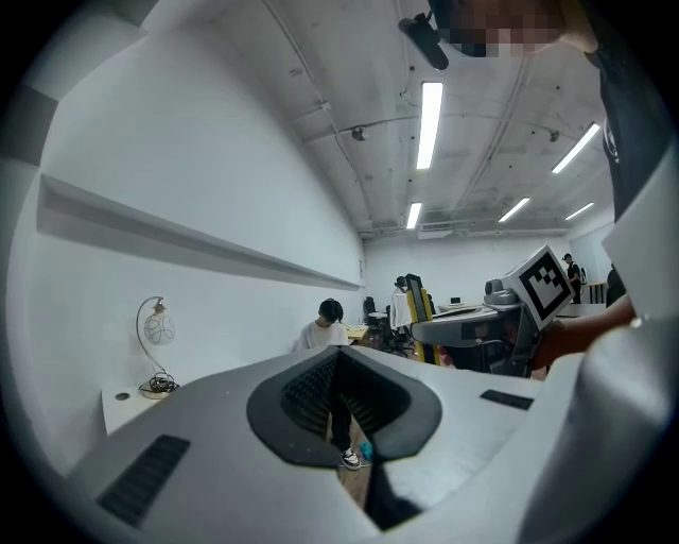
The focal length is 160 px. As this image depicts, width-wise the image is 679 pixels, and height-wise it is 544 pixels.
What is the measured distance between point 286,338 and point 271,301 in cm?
42.5

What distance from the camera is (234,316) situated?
0.934m

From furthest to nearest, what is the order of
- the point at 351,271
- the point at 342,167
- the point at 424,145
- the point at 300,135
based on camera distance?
the point at 351,271
the point at 342,167
the point at 300,135
the point at 424,145

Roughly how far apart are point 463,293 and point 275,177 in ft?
18.093

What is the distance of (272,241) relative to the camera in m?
1.131

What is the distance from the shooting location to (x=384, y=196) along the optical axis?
3.342m

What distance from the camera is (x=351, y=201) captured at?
3295 mm

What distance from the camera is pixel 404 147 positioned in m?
2.088

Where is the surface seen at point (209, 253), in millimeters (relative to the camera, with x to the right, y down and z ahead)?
(-763, -96, 797)

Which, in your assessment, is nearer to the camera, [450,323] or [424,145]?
[450,323]

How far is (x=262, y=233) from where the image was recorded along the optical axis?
103.6 centimetres

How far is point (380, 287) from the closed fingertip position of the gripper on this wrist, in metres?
5.116

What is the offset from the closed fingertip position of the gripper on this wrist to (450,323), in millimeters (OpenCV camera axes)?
(112, 5, 38)

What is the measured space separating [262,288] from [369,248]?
4569 mm

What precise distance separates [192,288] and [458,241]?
6192 millimetres

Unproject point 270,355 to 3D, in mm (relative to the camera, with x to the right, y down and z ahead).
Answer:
(-572, 716, 1186)

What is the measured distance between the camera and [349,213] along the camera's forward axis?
12.316ft

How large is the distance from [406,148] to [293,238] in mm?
2358

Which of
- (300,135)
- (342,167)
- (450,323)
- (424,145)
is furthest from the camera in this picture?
(342,167)

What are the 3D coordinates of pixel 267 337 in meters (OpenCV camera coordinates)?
(-0.582, 0.558, 1.201)

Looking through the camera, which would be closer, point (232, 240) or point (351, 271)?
point (232, 240)

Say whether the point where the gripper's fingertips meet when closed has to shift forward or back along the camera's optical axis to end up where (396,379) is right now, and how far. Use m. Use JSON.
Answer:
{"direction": "back", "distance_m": 0.046}

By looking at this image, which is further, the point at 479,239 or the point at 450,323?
the point at 479,239

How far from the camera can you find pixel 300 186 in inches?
63.14

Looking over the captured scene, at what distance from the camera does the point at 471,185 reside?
9.193 ft

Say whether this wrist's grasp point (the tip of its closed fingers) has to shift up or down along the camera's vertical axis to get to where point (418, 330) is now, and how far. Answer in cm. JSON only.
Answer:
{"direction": "down", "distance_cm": 2.3}

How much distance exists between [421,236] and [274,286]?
4.760 m
